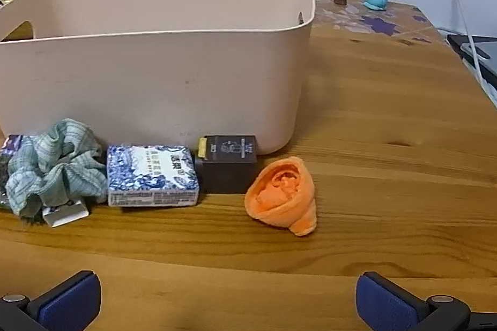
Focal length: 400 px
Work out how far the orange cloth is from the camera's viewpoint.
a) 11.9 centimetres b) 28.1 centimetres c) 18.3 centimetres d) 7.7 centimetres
b
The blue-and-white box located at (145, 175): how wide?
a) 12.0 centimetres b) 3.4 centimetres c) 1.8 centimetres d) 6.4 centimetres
d
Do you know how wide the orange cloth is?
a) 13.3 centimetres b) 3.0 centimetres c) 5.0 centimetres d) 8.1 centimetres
c
